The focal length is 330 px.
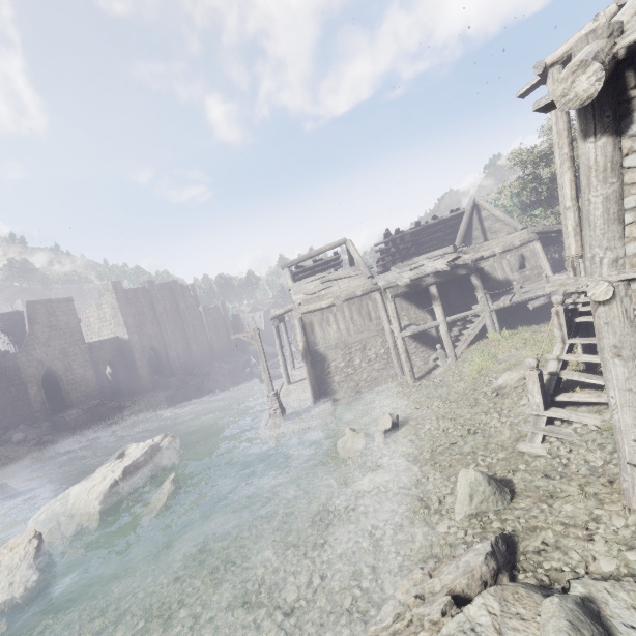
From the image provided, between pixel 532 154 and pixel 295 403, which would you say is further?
pixel 532 154

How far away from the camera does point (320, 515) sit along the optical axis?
911 cm

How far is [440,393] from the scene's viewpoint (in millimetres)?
14437

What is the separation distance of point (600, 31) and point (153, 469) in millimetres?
19039

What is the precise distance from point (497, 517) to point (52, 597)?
1204 cm

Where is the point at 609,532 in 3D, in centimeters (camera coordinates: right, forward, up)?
(447, 500, -330)

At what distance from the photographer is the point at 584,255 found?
203 inches

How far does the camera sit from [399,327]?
1705 cm

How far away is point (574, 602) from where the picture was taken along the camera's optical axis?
370 centimetres

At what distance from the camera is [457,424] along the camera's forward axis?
1066 cm

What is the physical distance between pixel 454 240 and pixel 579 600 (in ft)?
84.0

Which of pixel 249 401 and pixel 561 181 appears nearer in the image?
pixel 561 181

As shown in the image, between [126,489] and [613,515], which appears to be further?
[126,489]

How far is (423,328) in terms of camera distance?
17019 mm

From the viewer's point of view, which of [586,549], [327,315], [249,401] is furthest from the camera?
[249,401]

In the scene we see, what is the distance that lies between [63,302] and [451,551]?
119ft

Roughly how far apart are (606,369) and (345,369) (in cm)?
1479

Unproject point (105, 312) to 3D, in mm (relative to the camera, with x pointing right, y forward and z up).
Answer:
(-23717, 37219, 619)

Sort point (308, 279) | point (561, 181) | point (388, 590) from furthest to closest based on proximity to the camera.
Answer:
point (308, 279) → point (561, 181) → point (388, 590)

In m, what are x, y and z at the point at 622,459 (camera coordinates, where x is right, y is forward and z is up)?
(4.84, 5.19, -2.25)

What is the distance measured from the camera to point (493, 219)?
2155 centimetres

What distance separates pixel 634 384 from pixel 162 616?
10323 mm

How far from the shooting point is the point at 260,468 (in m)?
13.9
